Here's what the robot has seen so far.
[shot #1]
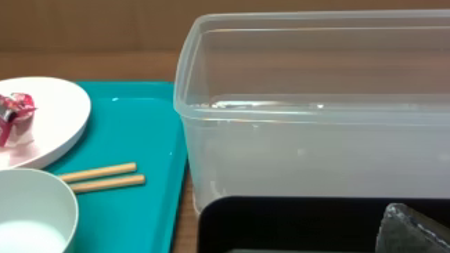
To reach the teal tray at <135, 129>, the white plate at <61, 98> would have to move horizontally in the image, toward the right.
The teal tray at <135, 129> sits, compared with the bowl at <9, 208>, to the right in the photo.
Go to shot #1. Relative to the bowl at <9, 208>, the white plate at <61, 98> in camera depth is farther.
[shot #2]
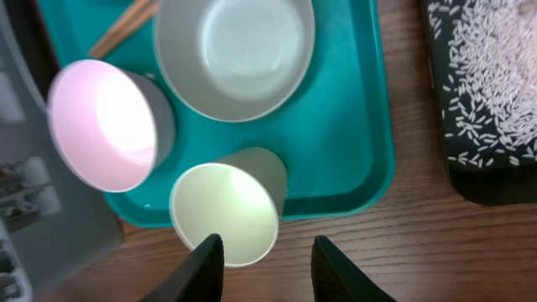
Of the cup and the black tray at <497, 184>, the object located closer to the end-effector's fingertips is the cup.
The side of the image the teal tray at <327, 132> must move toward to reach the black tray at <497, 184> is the right.
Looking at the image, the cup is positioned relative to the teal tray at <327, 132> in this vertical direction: down.
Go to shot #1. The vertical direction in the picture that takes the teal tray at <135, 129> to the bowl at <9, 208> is down.
